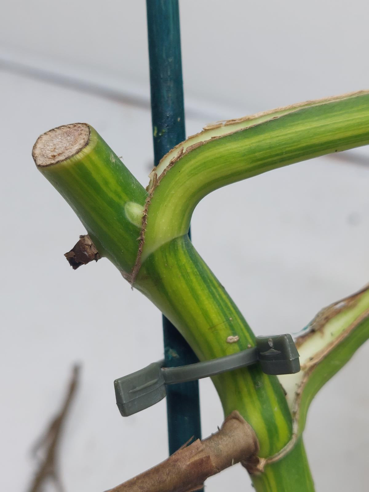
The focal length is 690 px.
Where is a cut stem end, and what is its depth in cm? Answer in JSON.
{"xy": [60, 144], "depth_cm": 18.7}
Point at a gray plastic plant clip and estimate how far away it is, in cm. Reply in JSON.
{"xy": [160, 375], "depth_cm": 19.5}
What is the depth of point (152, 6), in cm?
21.4
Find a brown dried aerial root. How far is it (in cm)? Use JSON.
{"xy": [82, 252], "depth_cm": 19.5}
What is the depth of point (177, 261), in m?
0.20
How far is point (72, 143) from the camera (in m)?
0.19
